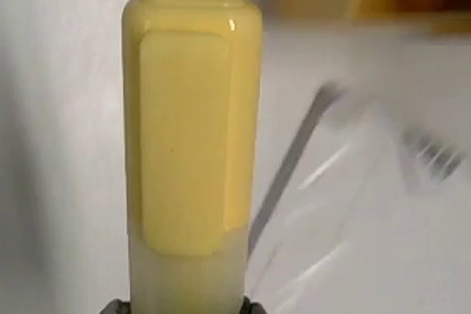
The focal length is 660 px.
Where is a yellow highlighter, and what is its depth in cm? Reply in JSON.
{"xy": [189, 39], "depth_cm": 10.4}
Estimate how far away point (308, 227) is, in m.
0.306
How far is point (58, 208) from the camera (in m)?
0.274
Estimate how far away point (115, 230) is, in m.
0.284
